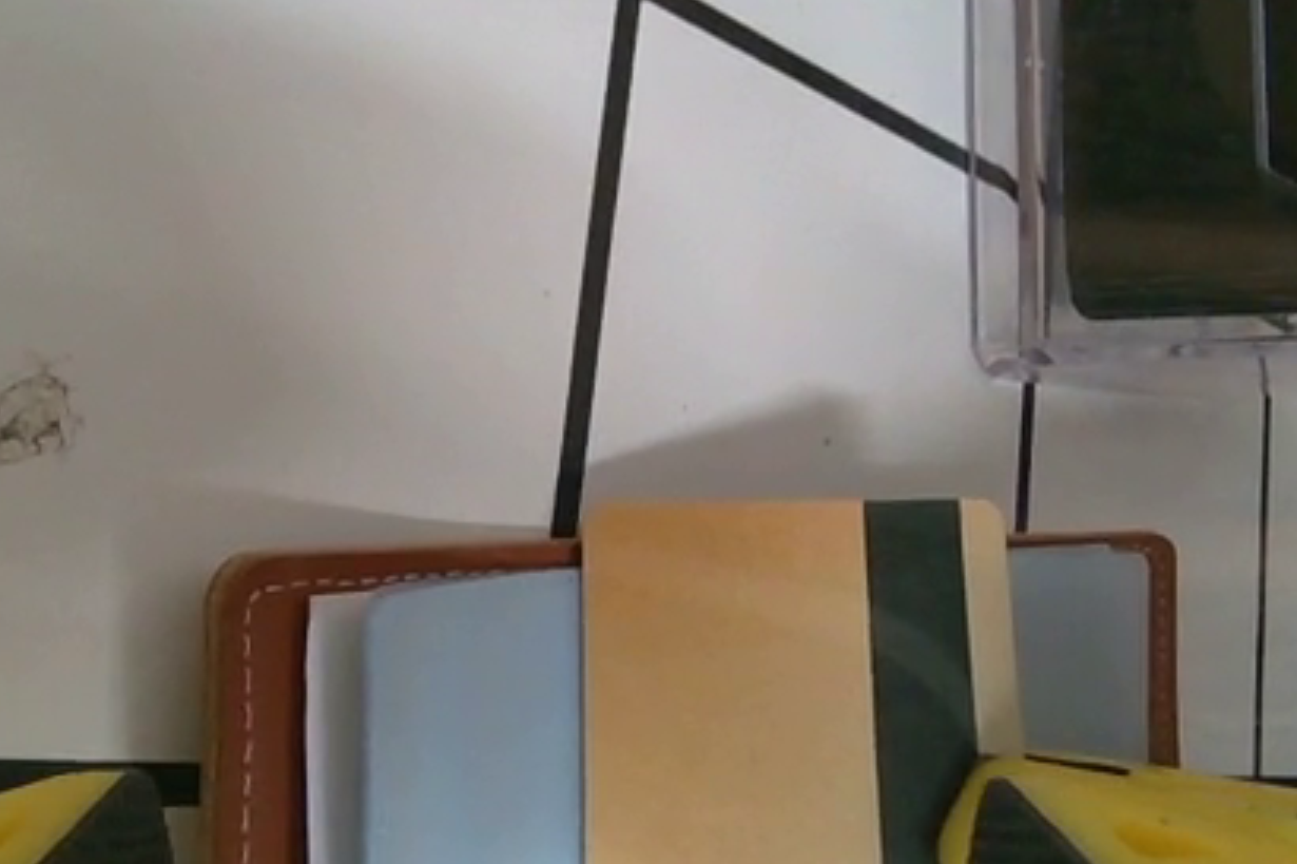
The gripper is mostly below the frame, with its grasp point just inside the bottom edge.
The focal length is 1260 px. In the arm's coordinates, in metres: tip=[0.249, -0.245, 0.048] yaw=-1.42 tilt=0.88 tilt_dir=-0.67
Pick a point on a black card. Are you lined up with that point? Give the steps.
Black card: at (1191, 23)
Spot straight below the gripper: (361, 769)
Offset right in the picture ≈ 0.138 m
Offset up in the picture ≈ 0.099 m
Picture right, in the arm's axes = (cos(yaw), sin(yaw)) = (cos(-1.42), sin(-1.42)) = (0.150, -0.989)
Picture up, in the arm's axes = (-sin(yaw), cos(yaw)) = (0.989, 0.150)
Move = offset right · picture right + offset up · picture up = 0.138 · (0.150, -0.989) + 0.099 · (0.989, 0.150) = (0.119, -0.122) m
New position = tip + move = (0.249, -0.245) + (0.119, -0.122) = (0.368, -0.367) m
Distance to move = √(0.119² + (-0.122)²) = 0.170 m
Lined up (within 0.02 m)? 0.170 ≥ 0.02, so no
